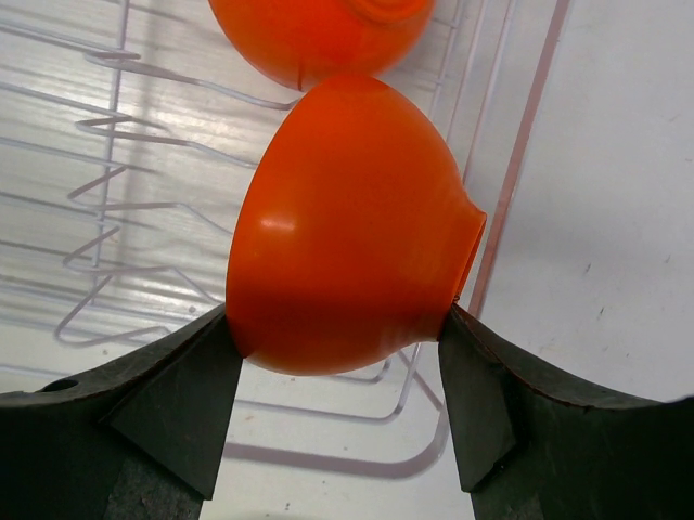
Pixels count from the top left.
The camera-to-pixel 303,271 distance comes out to 11.1 centimetres.
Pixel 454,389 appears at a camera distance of 12.5 centimetres.
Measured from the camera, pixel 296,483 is 31.1 centimetres away.
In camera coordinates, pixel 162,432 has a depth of 8.7 centimetres.
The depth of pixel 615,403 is 6.4 centimetres.
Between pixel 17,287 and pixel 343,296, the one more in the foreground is pixel 343,296.
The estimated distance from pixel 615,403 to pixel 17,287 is 31.7 centimetres.
